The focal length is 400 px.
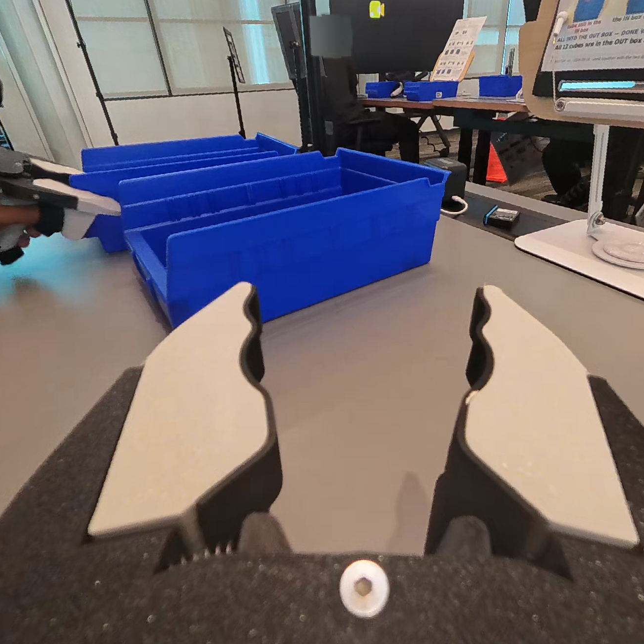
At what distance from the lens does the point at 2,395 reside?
12.73 inches

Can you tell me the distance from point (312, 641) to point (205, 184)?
49.5 centimetres

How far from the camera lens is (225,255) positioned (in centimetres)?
31.1

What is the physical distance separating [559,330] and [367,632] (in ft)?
1.107

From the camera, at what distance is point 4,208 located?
457mm

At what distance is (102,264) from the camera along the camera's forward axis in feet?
1.717

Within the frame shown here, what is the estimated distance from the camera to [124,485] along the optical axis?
6.9 cm

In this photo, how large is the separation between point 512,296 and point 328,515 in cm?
27.7

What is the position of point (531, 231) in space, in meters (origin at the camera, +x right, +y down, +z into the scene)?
(0.288, -0.124, 0.509)

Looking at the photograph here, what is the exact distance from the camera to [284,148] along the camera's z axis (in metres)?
0.618

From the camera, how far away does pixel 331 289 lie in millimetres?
390

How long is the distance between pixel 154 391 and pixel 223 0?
18.844 ft

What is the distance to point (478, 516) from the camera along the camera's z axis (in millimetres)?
69

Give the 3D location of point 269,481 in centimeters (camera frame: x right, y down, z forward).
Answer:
(-0.9, 2.9, 7.5)

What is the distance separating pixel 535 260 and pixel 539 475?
1.426 feet

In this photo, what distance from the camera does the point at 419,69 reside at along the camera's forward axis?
427.1cm

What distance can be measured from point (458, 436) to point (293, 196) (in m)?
0.504

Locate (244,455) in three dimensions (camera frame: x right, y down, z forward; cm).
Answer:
(-1.3, 2.3, 7.2)
